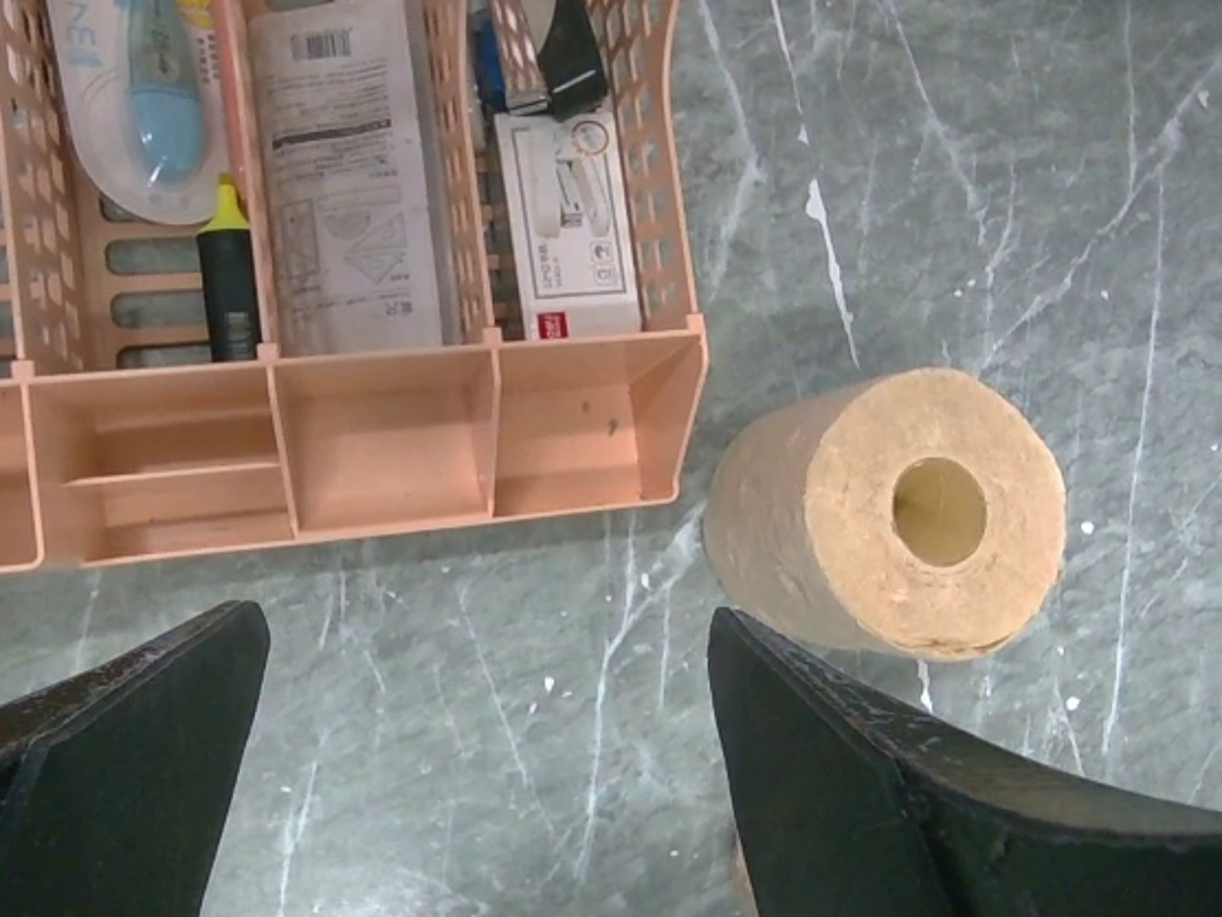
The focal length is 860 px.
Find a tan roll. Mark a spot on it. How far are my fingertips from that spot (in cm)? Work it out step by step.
Where the fingertips would meet: at (523, 633), depth: about 14.9 cm
Tan roll: at (886, 513), depth: about 32.1 cm
Ahead = object depth - fingertip depth = 32.1 - 14.9 = 17.2 cm
Right of the fingertips: about 13.8 cm
Down from the fingertips: about -2.3 cm
Total distance = sqrt(ahead^2 + right^2 + down^2) = sqrt(17.2^2 + 13.8^2 + (-2.3)^2) = 22.2 cm
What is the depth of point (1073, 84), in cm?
47.7
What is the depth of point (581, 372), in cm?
37.6
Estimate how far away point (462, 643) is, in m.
0.396
